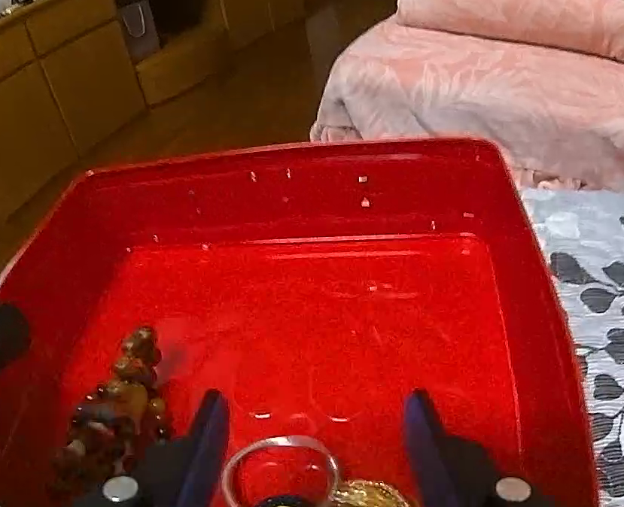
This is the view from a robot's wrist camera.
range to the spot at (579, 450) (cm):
11
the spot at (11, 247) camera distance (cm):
125
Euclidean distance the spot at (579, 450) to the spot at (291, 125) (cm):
149
